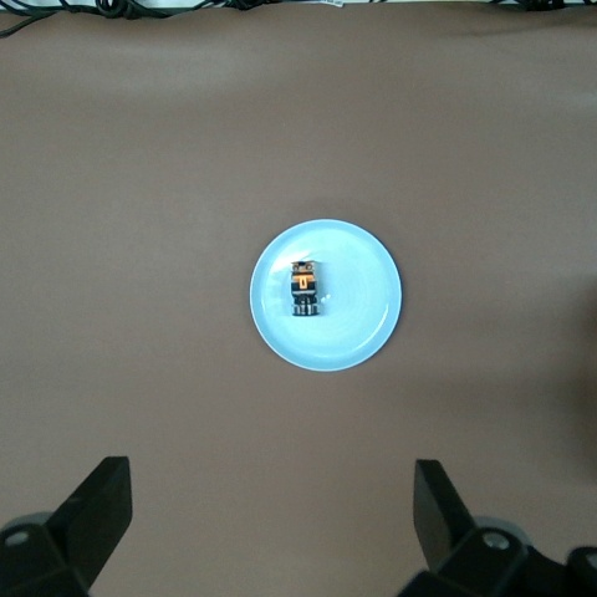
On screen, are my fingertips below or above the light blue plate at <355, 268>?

below

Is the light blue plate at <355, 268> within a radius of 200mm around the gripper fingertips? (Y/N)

N

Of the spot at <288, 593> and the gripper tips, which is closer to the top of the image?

the gripper tips

